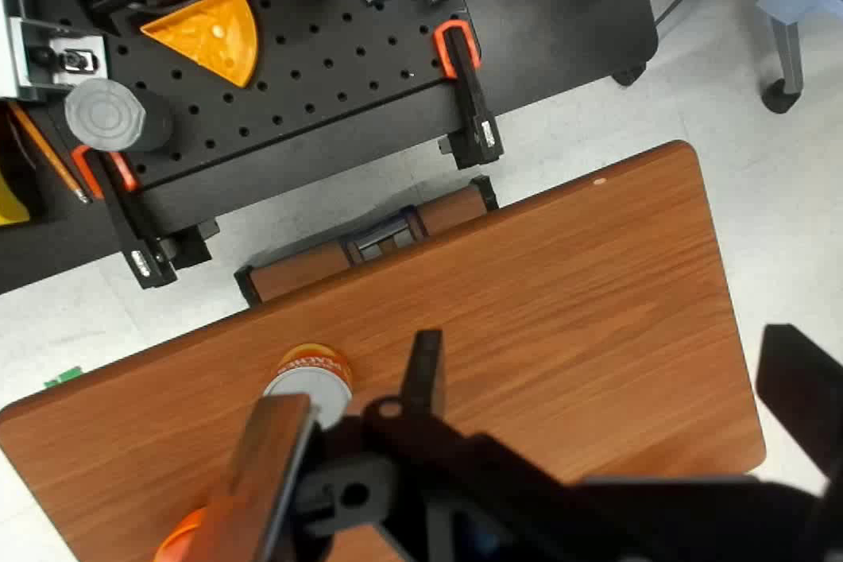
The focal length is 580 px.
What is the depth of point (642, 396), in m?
0.54
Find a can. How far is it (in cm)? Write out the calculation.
Pixel: (314, 370)
Opposite edges: (280, 361), (349, 401)
Apparent span = √((349 − 280)² + (401 − 361)²) = 80 px
Actual span ≈ 5.8 cm
Depth = focal length × actual span ÷ apparent span = 580 × 5.8 ÷ 80 = 42.0 cm
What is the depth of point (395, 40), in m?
0.44
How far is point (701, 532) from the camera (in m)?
0.09
